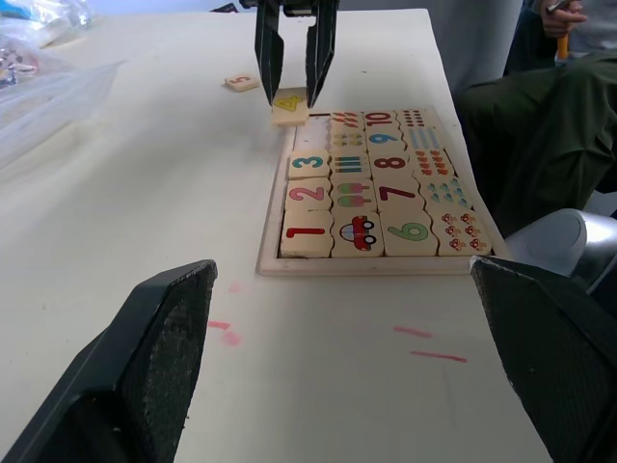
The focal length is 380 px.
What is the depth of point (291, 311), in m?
0.18
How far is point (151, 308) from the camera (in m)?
0.07
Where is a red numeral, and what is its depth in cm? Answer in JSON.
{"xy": [292, 231], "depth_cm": 21.4}
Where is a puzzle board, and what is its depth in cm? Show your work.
Pixel: (371, 198)
Opposite edges: (272, 192), (477, 191)
Apparent size = sqrt((477 - 272)^2 + (192 - 191)^2) = 205 px
Physical size ≈ 13.0 cm
Depth = focal length * physical size / apparent size = 380 * 13.0 / 205 = 24.1 cm
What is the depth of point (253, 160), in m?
0.29
